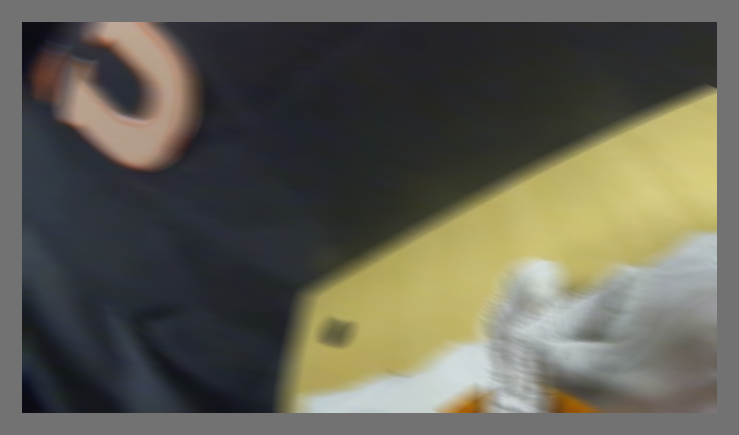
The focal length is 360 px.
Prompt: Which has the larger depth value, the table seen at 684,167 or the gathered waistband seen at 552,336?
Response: The table.

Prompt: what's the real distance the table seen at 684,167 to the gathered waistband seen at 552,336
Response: 384 mm.

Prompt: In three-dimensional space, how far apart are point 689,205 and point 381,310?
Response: 484 mm.

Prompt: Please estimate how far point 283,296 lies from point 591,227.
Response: 586 mm.

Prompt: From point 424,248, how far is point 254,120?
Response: 350 mm.

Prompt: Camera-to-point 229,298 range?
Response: 681 mm.

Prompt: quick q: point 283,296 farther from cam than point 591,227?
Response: Yes.

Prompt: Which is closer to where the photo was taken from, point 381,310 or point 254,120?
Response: Point 254,120.

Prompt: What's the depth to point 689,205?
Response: 281 mm.

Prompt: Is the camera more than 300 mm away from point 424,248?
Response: Yes.

